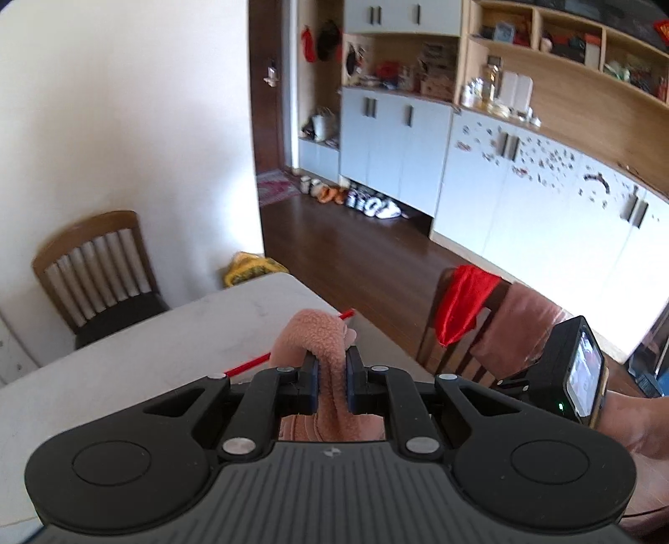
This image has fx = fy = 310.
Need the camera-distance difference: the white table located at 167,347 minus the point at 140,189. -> -48.3 cm
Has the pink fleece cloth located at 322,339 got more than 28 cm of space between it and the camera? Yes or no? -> no
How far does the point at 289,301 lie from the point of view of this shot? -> 60.5 cm
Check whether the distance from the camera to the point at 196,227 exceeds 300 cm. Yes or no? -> no
